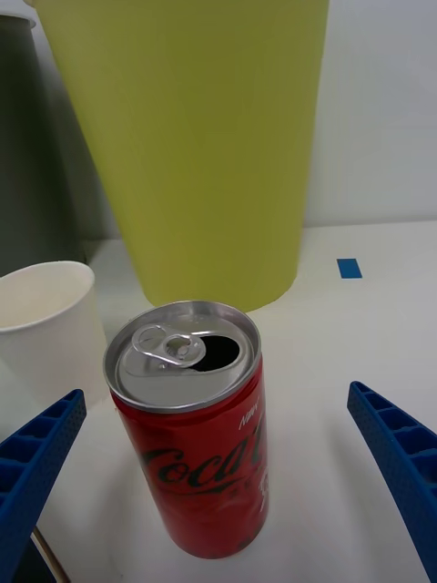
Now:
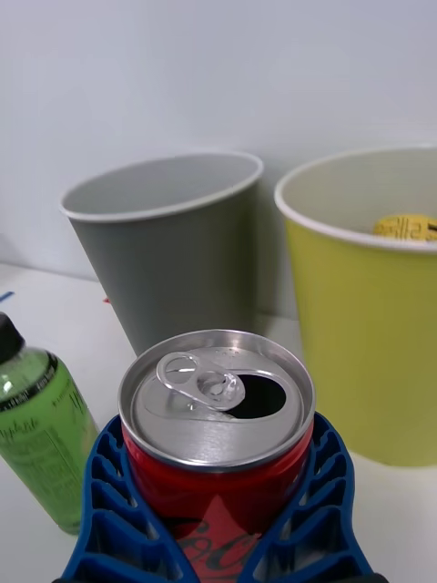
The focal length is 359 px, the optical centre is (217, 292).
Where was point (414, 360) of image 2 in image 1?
[190, 126]
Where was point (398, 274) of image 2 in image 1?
out of view
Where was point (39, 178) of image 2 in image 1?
out of view
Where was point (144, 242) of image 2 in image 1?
out of view
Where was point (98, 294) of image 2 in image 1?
out of view
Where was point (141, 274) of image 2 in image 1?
out of view
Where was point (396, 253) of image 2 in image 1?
out of view
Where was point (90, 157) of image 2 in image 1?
out of view
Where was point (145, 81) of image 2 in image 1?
out of view
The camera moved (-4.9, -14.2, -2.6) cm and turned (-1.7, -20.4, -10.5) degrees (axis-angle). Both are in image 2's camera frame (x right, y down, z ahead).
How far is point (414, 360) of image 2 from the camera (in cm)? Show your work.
Same point in image 1: (190, 126)
Lens distortion: small
Without the rotation = (190, 126) rotated by (1.7, 20.4, 10.5) degrees = (355, 113)
Disparity in y = 113 - 360 = -247 px
Pixels from centre = 113 - 292 = -179 px
Depth = (focal length × move down - pixels from centre × move ahead) / disparity = (359 × (-14.2) - (-179) × (-2.6)) / (-247) = (-5097.8 - 465.4) / (-247) = -5563.2 / (-247) = 22.5 cm
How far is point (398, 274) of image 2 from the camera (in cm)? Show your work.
Same point in image 1: out of view, so can't triangulate
Depth ≈ 19.3 cm
